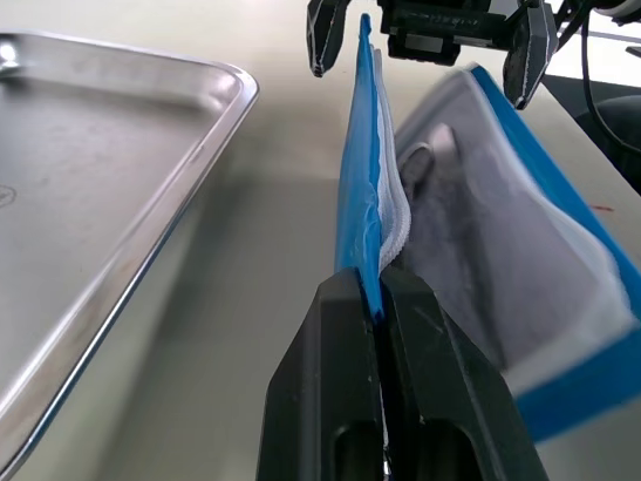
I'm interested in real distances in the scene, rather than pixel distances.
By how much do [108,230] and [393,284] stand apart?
0.164 m

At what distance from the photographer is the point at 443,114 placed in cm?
18.6

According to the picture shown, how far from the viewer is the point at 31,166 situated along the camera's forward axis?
0.240 m

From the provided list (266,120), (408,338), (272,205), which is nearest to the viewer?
(408,338)

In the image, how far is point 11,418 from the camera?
0.378 ft

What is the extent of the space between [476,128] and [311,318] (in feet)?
0.378

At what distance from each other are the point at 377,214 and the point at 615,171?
10.84 inches

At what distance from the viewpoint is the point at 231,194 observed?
9.15 inches

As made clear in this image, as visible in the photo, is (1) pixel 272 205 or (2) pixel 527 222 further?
(1) pixel 272 205

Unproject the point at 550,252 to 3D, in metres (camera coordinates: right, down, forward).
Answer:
(0.056, 0.003, 0.111)

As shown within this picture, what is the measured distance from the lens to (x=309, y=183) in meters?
0.244

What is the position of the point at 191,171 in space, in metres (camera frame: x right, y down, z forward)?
(-0.059, -0.031, 0.209)

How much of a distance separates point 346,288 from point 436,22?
0.190m

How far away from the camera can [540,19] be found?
0.198 meters

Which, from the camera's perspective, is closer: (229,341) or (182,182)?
(229,341)

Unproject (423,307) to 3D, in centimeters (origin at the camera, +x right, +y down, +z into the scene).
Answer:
(1.7, 1.1, 7.5)

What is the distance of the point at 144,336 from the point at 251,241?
6.3cm

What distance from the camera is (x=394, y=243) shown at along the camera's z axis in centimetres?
9.5

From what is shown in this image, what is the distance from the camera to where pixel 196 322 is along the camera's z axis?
168 millimetres

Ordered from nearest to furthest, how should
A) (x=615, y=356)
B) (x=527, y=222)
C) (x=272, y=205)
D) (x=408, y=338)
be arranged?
(x=408, y=338) → (x=615, y=356) → (x=527, y=222) → (x=272, y=205)

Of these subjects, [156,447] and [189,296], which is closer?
[156,447]

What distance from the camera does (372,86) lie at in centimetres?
14.8

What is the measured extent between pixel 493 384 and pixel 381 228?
0.040 metres
